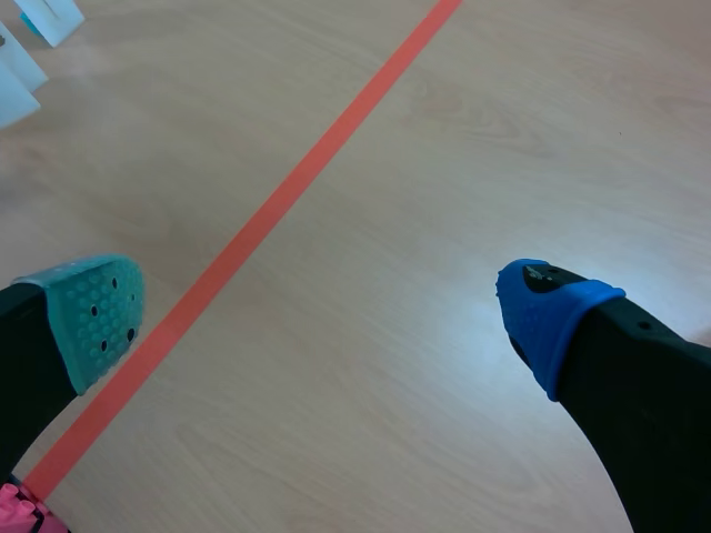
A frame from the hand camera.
1. From where this photo was taken, how far away is the point at column 364, row 123 (cm)? Leave out the unit.
38.0
2. From where this photo was taken, how far away is the point at column 333, row 268 (cm)? Leave out the unit.
32.7
3. From where this photo was taken, how far away is the point at column 440, row 444 (cm)? Leave out the unit.
27.7
4. From where this photo was taken, how far away is the point at column 528, row 134 (cm)? Leave out the unit.
37.2
5. From where this photo was taken, how far away is the point at column 207, row 132 (cm)? Leave out the unit.
38.1
6. From where this photo was taken, how far away is the point at column 297, row 422 (cm)? Leave out the unit.
28.4
